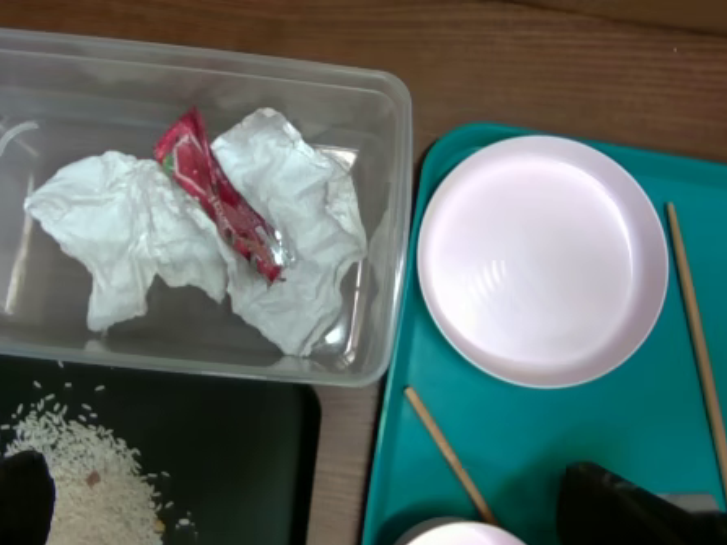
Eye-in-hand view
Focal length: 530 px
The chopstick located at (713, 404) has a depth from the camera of 40.0 cm.
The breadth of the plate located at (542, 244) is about 18.8 cm.
